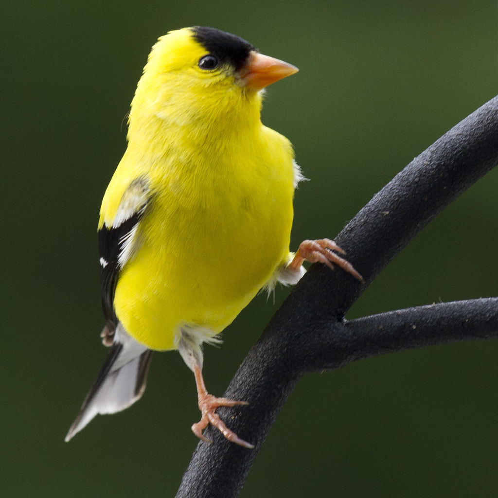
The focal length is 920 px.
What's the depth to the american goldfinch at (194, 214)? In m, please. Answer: Approx. 0.222 metres.
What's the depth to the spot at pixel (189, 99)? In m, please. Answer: Approx. 0.231 metres.
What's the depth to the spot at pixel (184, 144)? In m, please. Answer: Approx. 0.228 metres.
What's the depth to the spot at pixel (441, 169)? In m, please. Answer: Approx. 0.214 metres.
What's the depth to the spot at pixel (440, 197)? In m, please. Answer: Approx. 0.214 metres.
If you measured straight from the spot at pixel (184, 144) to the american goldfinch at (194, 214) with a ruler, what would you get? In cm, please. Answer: Approx. 1.9 centimetres.
